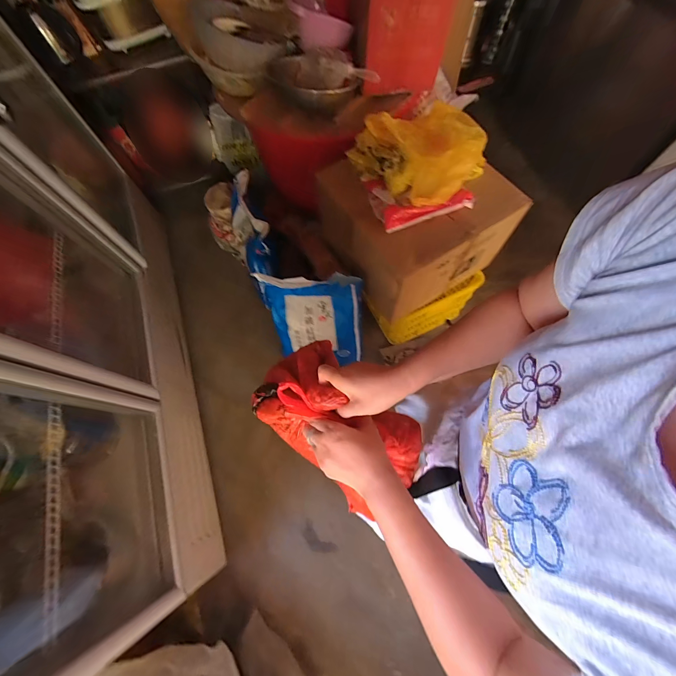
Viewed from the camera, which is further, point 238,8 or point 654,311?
point 238,8

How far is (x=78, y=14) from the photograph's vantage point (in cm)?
126.5

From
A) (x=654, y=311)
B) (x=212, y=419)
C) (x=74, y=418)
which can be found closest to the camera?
(x=654, y=311)

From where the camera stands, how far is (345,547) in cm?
119.8

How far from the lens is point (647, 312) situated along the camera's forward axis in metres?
0.197

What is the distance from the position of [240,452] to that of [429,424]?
3.376 feet

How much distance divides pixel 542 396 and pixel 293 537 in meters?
1.247

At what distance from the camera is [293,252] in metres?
1.277

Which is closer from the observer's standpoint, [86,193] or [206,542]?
[206,542]

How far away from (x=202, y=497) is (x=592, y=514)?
125.4 cm

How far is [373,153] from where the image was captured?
974mm

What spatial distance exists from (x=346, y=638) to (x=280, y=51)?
2072 millimetres

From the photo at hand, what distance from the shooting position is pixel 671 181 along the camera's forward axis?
0.203 m

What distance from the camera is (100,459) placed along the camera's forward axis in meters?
0.934

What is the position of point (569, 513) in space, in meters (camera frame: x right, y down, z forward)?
(0.158, 0.120, 0.204)

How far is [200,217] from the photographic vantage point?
6.462 feet

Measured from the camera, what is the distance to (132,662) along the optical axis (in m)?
0.810

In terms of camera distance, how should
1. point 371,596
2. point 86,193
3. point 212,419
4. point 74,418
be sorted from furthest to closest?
point 86,193 > point 212,419 > point 371,596 > point 74,418

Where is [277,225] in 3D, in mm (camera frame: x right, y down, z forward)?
(-347, -643, 1706)

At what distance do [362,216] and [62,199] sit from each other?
37.06 inches

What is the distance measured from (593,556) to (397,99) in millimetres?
1372

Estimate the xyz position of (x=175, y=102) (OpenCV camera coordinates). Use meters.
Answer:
(-0.793, -1.146, 1.457)

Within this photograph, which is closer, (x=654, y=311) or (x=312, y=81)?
(x=654, y=311)
